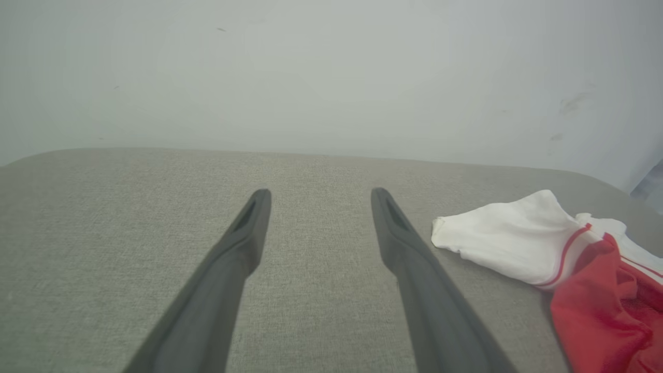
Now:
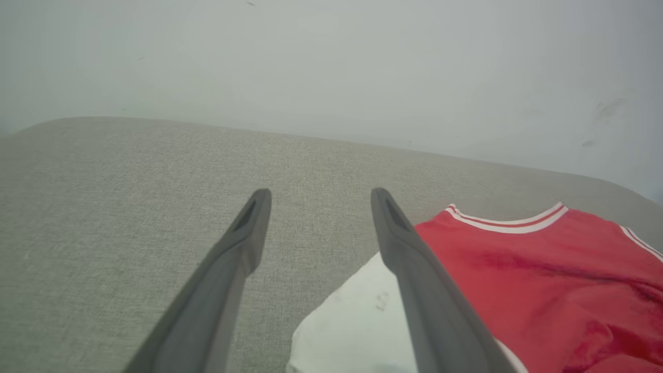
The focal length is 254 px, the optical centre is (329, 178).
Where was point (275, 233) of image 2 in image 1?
hidden
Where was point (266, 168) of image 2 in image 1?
[243, 189]
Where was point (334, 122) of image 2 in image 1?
[311, 135]
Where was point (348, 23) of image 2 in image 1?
[316, 42]
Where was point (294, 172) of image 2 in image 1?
[271, 190]
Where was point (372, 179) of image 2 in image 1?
[346, 191]
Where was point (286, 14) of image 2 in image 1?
[255, 38]
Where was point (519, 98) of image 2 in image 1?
[486, 100]
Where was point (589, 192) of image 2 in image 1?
[555, 185]
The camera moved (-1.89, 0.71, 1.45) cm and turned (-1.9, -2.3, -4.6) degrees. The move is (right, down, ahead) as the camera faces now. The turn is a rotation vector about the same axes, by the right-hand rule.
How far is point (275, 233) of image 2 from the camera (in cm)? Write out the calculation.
In image 1: hidden, so can't triangulate
Depth ≈ 22.0 cm
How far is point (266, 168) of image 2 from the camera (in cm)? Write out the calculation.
In image 1: (243, 189)
Lens distortion: small
With the camera's turn undone = (243, 189) rotated by (1.9, 2.3, 4.6) degrees = (254, 174)
Parallax in x = 254 - 266 = -12 px
Pixels from centre = 254 - 329 = -75 px
Depth = (focal length * move right - pixels from centre * move ahead) / parallax = (254 * (-1.89) - (-75) * 1.45) / (-12) = (-480.06 - (-108.75)) / (-12) = -371.31 / (-12) = 30.9 cm
